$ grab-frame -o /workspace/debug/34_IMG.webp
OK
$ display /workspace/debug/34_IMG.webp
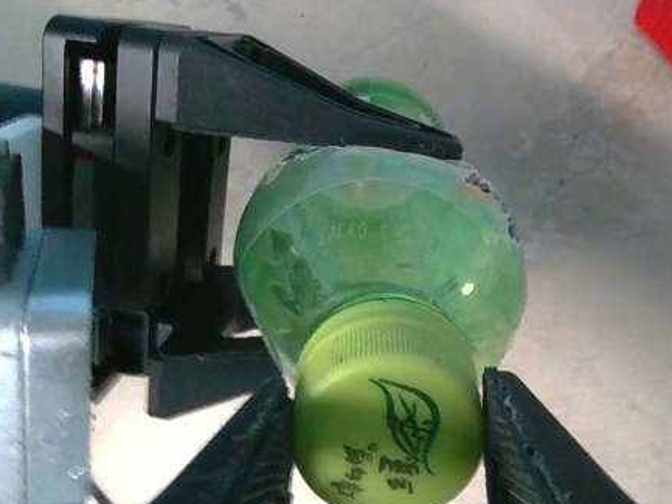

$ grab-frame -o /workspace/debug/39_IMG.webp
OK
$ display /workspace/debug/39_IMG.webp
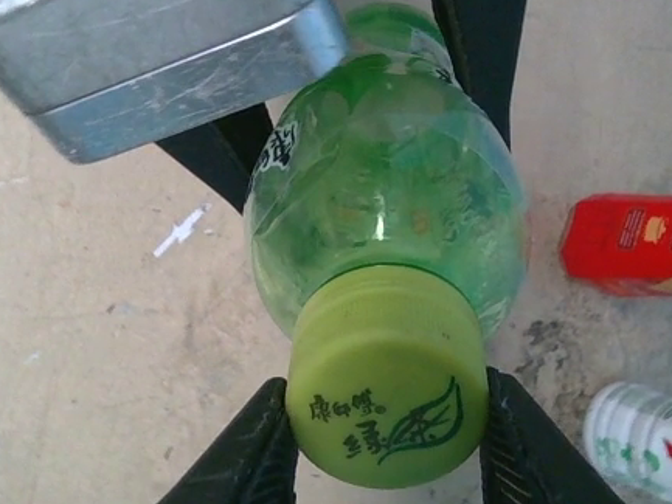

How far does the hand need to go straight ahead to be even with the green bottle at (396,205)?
2.2 centimetres.

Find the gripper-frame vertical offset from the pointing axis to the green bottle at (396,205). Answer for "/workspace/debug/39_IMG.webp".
Up 2.4 centimetres.

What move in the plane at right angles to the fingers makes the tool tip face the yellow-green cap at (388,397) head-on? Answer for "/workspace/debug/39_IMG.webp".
Left 0.0 centimetres and up 0.8 centimetres.

